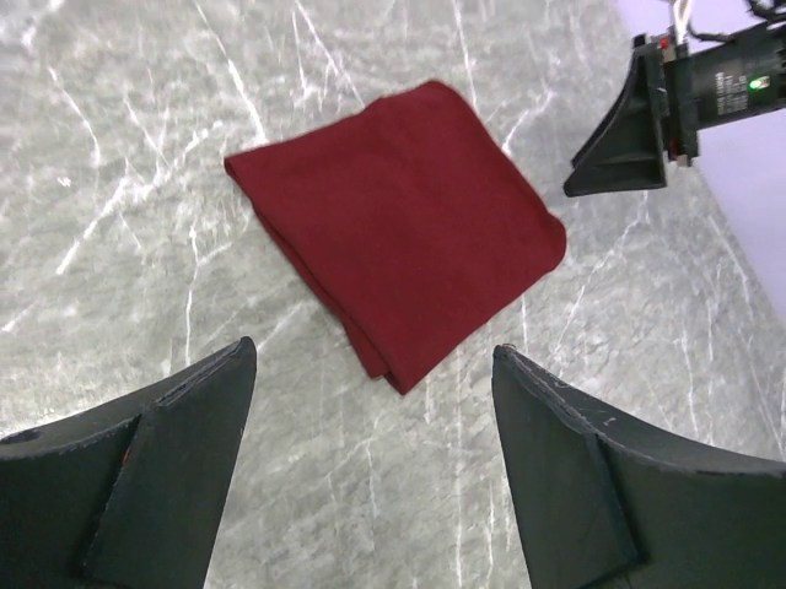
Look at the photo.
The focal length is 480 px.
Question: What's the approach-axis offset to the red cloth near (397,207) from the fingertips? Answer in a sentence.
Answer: Along the gripper's pointing direction, the red cloth near (397,207) lies ahead of the fingertips by 24.6 cm.

